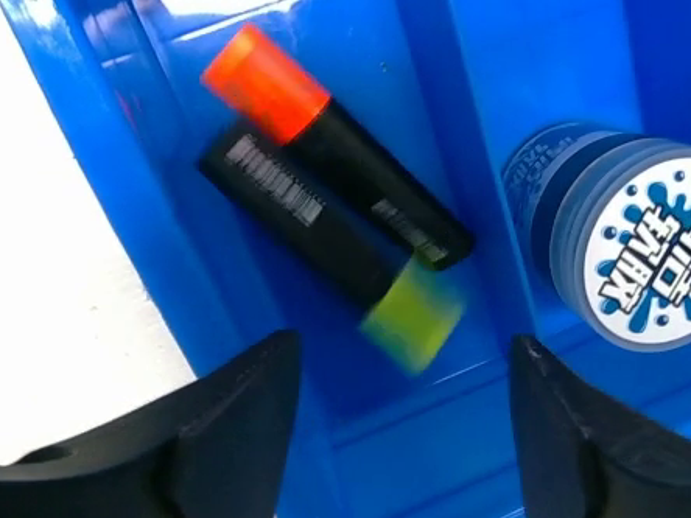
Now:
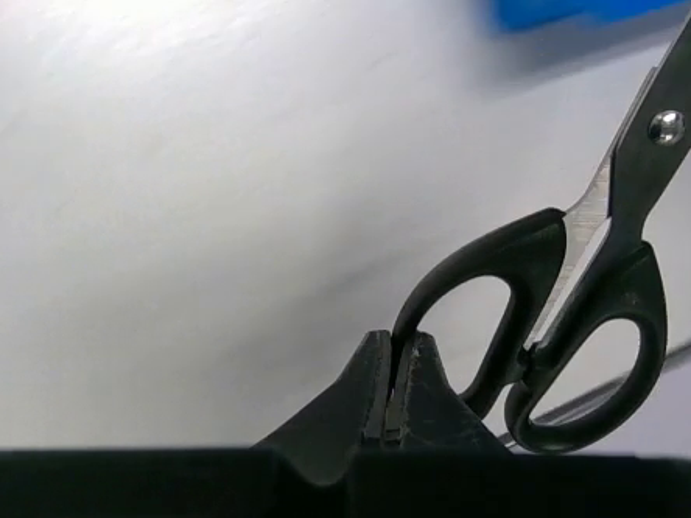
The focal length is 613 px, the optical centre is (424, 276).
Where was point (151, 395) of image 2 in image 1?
out of view
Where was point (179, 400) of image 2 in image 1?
out of view
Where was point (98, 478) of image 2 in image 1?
on the gripper
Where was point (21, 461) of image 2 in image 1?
on the gripper
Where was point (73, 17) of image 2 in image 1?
out of view
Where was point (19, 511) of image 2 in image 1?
on the gripper
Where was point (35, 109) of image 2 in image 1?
out of view
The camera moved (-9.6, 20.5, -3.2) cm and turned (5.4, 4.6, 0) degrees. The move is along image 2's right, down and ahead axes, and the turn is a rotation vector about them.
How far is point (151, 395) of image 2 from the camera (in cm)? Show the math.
In image 1: out of view, so can't triangulate
Estimated depth ≈ 27.0 cm
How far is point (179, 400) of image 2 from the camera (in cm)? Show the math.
In image 1: out of view, so can't triangulate
Estimated depth ≈ 27.4 cm
